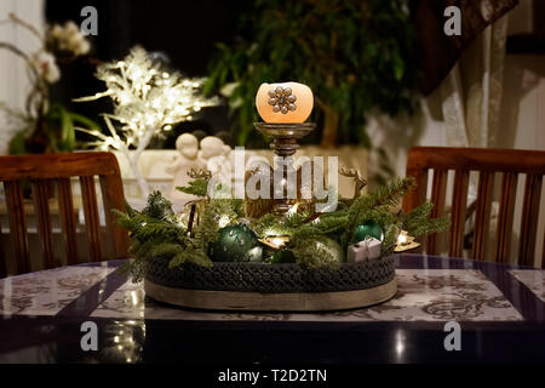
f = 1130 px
The estimated length of the green christmas bauble near (235, 245) is 0.08 metres.
In reality, between the christmas centerpiece arrangement and the white pillar candle, the bigger object is the christmas centerpiece arrangement.
The segment joining the woven wicker tray near (271, 285) and the brass candle holder near (285, 149) has a length of 0.28 metres.
The real-world length of the woven wicker tray comes to approximately 0.36 metres.
